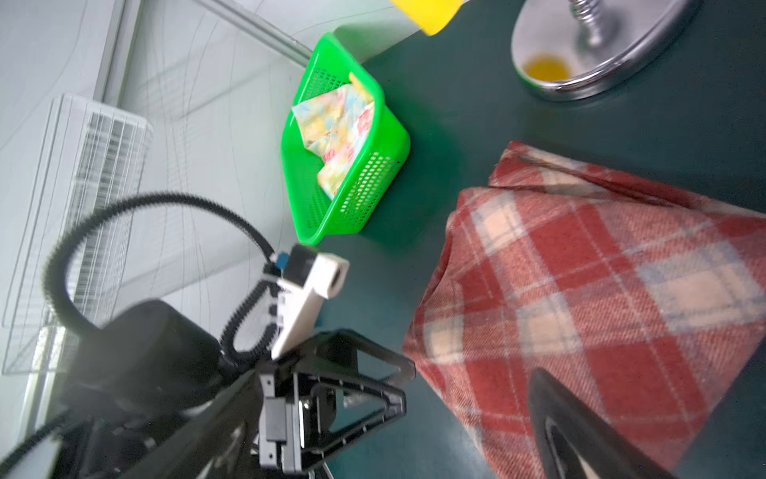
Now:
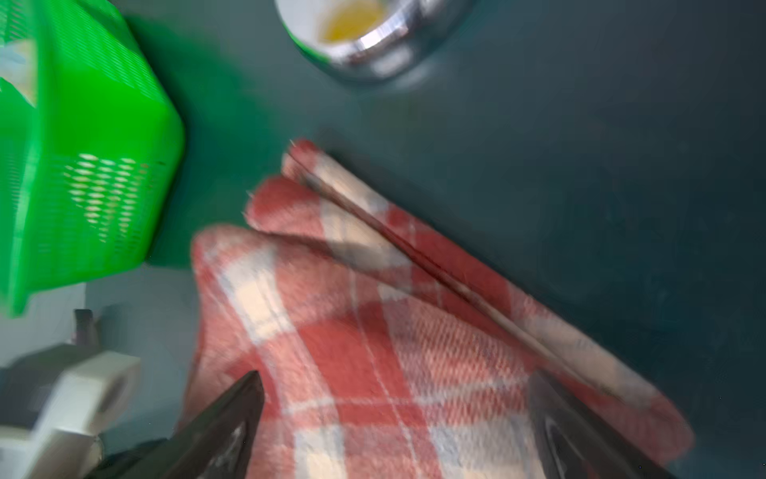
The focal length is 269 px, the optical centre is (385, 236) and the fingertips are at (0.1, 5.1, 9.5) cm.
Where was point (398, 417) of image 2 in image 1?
[610, 268]
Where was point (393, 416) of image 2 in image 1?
[606, 270]
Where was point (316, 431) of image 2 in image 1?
[540, 300]
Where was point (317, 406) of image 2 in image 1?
[540, 285]
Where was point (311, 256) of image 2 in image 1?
[536, 193]
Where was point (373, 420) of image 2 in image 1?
[588, 280]
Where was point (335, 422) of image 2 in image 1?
[556, 291]
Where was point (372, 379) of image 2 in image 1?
[590, 248]
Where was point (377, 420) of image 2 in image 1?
[592, 278]
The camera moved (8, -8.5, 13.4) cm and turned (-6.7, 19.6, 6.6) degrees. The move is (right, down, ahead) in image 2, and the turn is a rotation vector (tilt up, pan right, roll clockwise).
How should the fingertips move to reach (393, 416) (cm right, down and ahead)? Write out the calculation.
In image 1: (606, 270)
Lens distortion: small
Corrected for the turn = (606, 270) rotated by (6.7, -19.6, -6.6) degrees = (482, 219)
Shift in y = 219 − 416 = -197 px
Pixels from centre = 219 − 236 = -17 px
Depth = (focal length × move down − pixels from centre × move ahead) ÷ shift = (269 × (-8.5) − (-17) × 13.4) ÷ (-197) = (-2286.5 − (-227.8)) ÷ (-197) = -2058.7 ÷ (-197) = 10.5 cm
Right of the camera ≈ 0.3 cm
Down from the camera ≈ 6.6 cm
From the fingertips = (right, down, depth) − fingertips = (0.3, 6.6, 10.5) − (0.1, 5.1, 9.5) = (0.2, 1.5, 1.0) cm
Between the fingers? maybe
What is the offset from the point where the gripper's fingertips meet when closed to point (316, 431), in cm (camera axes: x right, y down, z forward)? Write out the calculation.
In image 1: (540, 300)
Lens distortion: small
Corrected for the turn = (540, 300) rotated by (6.7, -19.6, -6.6) degrees = (436, 251)
Shift in y = 251 − 431 = -180 px
Pixels from centre = 251 − 236 = 15 px
Depth = (focal length × move down − pixels from centre × move ahead) ÷ shift = (269 × (-8.5) − 15 × 13.4) ÷ (-180) = (-2286.5 − 201) ÷ (-180) = -2487.5 ÷ (-180) = 13.8 cm
Right of the camera ≈ -3.6 cm
Down from the camera ≈ 9.3 cm
From the fingertips = (right, down, depth) − fingertips = (-3.6, 9.3, 13.8) − (0.1, 5.1, 9.5) = (-3.7, 4.2, 4.3) cm
Between the fingers? no
